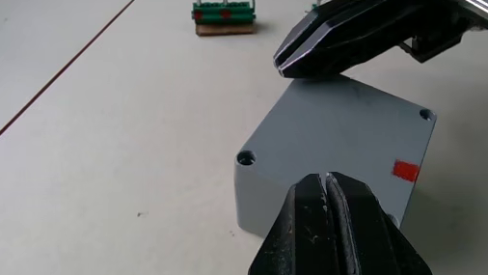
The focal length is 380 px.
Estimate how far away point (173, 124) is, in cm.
23.5
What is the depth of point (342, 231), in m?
0.070
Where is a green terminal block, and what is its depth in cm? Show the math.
Location: (216, 18)
Endpoints: (192, 15), (254, 13)
Size in the image = √((254 - 192)² + (15 - 13)²) = 62 px
Real size ≈ 4.6 cm
Distance = focal length · real size / size in the image = 380 · 4.6 / 62 = 28.2 cm
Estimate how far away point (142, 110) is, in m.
0.239
